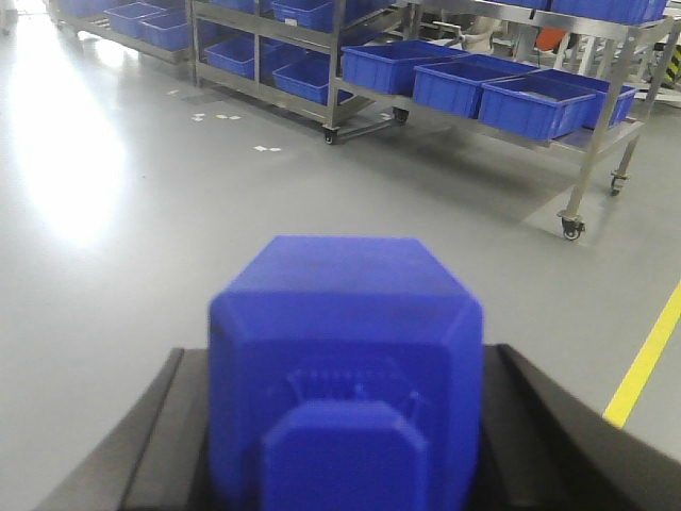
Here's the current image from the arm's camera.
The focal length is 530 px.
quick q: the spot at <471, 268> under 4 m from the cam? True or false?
true
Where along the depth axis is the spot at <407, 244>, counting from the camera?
0.12 m
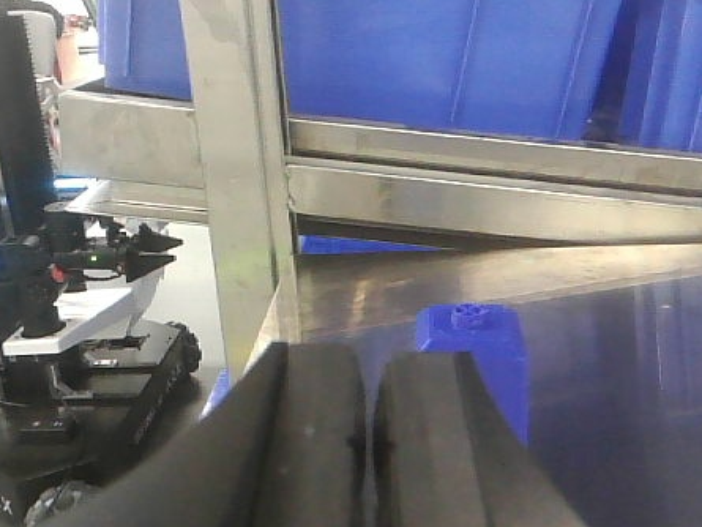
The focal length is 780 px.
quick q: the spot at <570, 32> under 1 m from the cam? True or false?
true
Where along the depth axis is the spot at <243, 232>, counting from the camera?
0.60 m
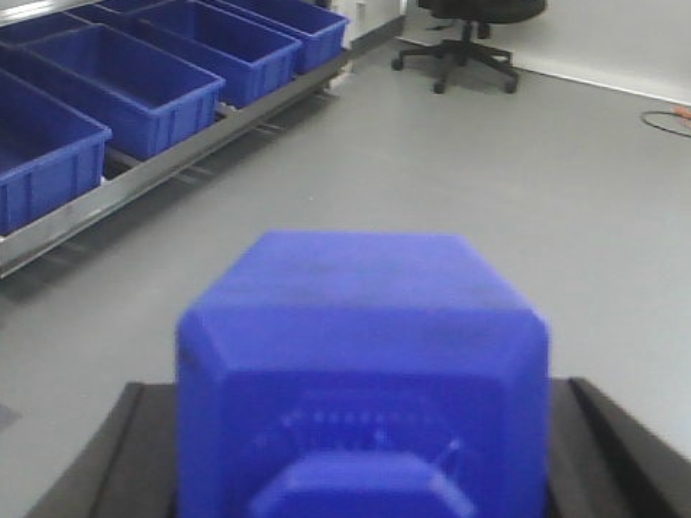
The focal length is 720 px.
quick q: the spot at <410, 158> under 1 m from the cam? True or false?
false
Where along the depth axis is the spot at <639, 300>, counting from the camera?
1.95 m
